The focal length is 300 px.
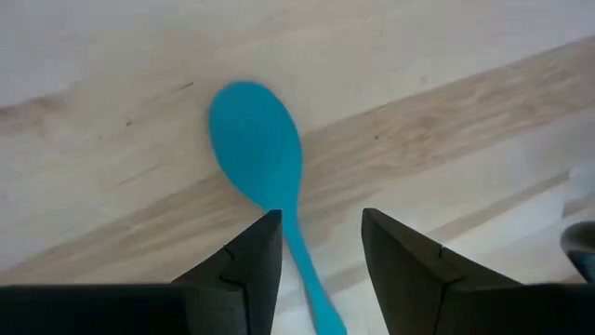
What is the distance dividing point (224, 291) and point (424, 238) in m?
0.058

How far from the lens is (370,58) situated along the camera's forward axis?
0.149m

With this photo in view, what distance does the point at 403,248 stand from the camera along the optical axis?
0.074 meters

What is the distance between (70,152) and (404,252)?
0.133m

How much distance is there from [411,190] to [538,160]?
111 mm

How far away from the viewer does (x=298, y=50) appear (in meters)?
0.137

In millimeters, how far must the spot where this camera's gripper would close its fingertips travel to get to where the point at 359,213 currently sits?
80

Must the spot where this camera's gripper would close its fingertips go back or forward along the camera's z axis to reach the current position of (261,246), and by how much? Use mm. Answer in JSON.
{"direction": "back", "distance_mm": 35}

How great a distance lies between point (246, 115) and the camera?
13.7 cm

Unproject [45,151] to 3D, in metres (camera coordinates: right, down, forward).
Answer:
(-0.103, -0.008, 0.120)

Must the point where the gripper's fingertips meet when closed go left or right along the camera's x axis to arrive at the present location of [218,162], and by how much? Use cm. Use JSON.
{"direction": "left", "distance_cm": 4.9}

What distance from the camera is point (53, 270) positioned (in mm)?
139

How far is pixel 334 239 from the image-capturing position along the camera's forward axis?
0.186 m

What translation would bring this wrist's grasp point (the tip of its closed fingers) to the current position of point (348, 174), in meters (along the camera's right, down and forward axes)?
(0.018, -0.017, 0.062)

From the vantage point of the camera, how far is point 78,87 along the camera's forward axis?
0.116m

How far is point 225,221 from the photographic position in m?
0.158

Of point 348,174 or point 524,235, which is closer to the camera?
point 348,174

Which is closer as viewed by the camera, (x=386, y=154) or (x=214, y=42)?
(x=214, y=42)

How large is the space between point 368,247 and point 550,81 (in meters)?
0.190

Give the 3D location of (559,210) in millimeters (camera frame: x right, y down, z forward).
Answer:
(221, 34, 253)

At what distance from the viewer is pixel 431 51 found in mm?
159

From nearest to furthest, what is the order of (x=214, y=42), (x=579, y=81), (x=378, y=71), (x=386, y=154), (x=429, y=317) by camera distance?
(x=429, y=317) < (x=214, y=42) < (x=378, y=71) < (x=386, y=154) < (x=579, y=81)

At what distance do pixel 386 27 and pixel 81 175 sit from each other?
0.155 metres

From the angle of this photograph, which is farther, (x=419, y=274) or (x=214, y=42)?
(x=214, y=42)

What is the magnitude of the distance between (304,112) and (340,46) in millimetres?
35

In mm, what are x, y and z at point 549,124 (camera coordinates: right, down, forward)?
(176, -33, 209)

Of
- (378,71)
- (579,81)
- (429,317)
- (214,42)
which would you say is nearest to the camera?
(429,317)
